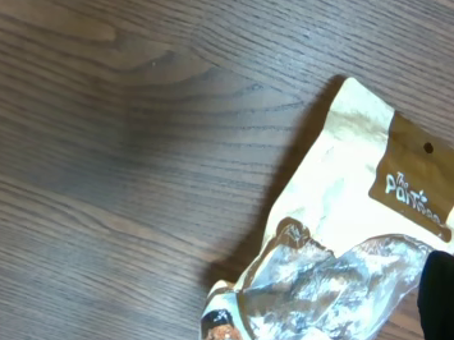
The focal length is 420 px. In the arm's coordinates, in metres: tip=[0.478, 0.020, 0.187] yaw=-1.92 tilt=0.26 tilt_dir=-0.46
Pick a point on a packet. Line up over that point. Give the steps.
Packet: pixel (385, 201)
Going straight down, the gripper lands at: (182, 121)
Gap right in the image ≈ 0.131 m
Gap up in the image ≈ -0.045 m
Image right, in the arm's axes = (cos(yaw), sin(yaw)) = (cos(-1.92), sin(-1.92)) = (-0.342, -0.940)
Image up, in the arm's axes = (-sin(yaw), cos(yaw)) = (0.940, -0.342)
Move = gap right × image right + gap up × image up = 0.131 × (-0.342, -0.940) + (-0.045) × (0.940, -0.342) = (-0.087, -0.108) m
New position = tip + move = (0.478, 0.020) + (-0.087, -0.108) = (0.391, -0.088) m
Distance to move = √((-0.087)² + (-0.108)²) = 0.139 m
Lined up before the move (within 0.02 m)? 0.139 ≥ 0.02, so no
